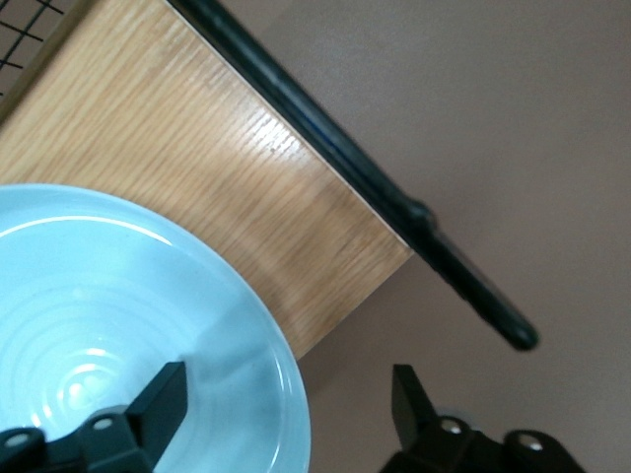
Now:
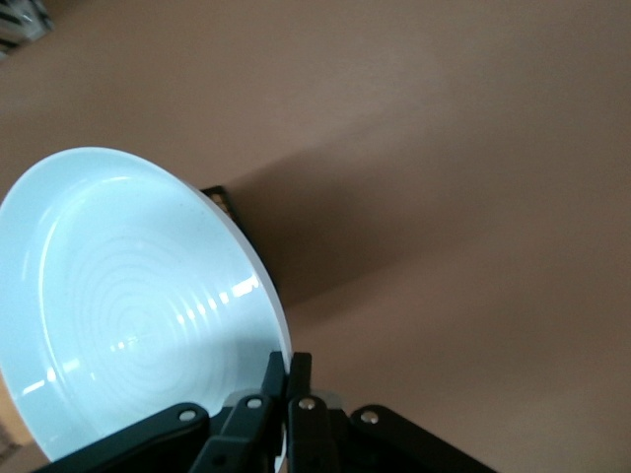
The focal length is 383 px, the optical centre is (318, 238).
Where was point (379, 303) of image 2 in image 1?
[546, 169]
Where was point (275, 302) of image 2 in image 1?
moved
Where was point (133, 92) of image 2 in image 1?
out of view
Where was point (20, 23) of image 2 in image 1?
out of view
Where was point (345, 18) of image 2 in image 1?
out of view
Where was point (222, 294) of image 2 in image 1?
moved
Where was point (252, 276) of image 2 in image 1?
moved
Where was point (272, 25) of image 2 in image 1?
out of view
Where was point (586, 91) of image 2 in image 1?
out of view
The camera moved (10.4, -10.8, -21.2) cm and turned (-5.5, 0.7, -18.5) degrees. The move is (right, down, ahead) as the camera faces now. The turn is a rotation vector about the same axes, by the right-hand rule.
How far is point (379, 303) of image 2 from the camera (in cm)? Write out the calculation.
Match in image 1: (546, 169)
Lens distortion: small
Without the rotation = (546, 169) rotated by (5.5, -0.7, 18.5) degrees = (559, 208)
Disparity in x = 559 - 379 = 180 px
Pixels from centre = 559 - 318 = 241 px
Depth = (focal length · move right - pixels from centre · move ahead) / disparity = (383 · 10.4 - 241 · (-21.2)) / 180 = (3983.2 - (-5109.2)) / 180 = 9092.4 / 180 = 50.5 cm
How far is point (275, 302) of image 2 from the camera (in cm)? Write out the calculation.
Match in image 1: it moved, so can't triangulate
Estimated depth ≈ 14.8 cm
